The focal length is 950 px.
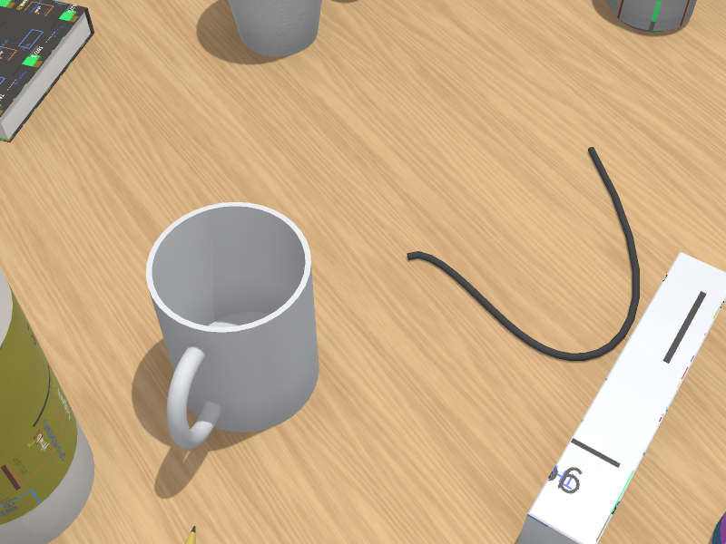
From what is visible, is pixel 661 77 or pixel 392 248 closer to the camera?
pixel 392 248

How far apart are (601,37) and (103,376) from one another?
463mm

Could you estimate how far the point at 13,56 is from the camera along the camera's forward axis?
70.4 centimetres

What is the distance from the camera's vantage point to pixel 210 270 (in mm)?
548

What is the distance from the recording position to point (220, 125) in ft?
2.28

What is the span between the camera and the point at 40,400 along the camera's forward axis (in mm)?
442

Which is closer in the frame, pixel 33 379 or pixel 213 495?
pixel 33 379

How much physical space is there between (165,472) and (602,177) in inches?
13.87

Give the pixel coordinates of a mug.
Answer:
(234, 288)

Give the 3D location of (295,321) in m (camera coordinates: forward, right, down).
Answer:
(0.486, -0.034, 0.025)

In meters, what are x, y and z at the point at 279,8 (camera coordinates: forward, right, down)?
(0.696, -0.061, -0.193)

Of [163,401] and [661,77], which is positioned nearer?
[163,401]

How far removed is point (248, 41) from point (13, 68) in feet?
0.57

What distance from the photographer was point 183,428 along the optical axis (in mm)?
476

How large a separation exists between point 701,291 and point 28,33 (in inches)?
20.31

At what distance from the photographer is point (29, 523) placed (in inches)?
18.94

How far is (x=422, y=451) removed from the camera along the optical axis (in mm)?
537

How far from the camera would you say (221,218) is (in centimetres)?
51.8
